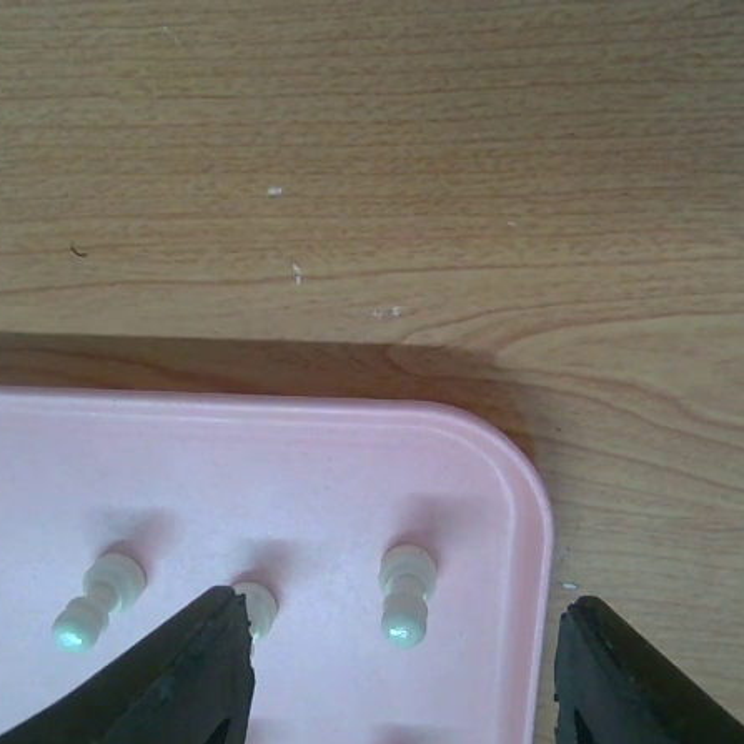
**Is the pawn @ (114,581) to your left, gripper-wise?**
yes

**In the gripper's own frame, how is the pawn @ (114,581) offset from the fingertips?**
left: 7.9 centimeters / down: 4.8 centimeters / forward: 6.3 centimeters

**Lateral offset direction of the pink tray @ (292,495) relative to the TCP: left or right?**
left

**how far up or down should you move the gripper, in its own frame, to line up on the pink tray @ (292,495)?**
down: 2.6 centimeters

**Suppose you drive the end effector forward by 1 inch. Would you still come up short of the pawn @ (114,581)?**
yes

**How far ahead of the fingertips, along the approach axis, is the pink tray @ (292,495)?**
7.2 centimeters

